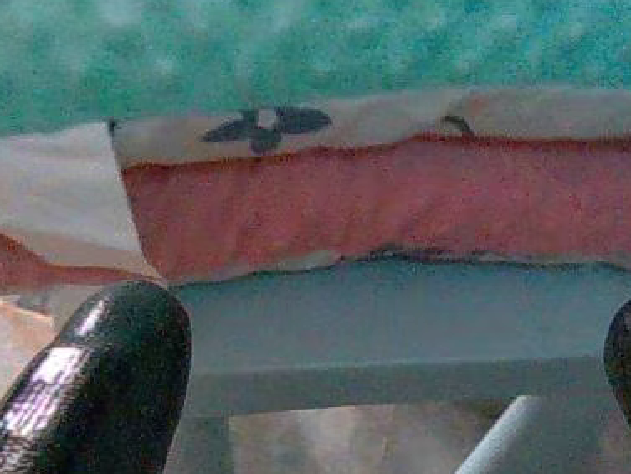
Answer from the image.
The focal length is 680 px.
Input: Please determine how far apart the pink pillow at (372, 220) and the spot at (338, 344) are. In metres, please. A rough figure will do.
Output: 0.07 metres.
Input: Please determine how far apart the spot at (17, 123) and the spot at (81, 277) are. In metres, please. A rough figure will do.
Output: 0.07 metres.
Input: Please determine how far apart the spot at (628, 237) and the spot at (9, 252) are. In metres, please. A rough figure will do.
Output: 0.27 metres.
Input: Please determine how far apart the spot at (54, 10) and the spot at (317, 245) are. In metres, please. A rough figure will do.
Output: 0.13 metres.
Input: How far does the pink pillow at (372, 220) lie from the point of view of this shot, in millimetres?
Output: 287 millimetres.
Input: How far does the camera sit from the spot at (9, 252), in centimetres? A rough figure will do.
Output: 25 centimetres.
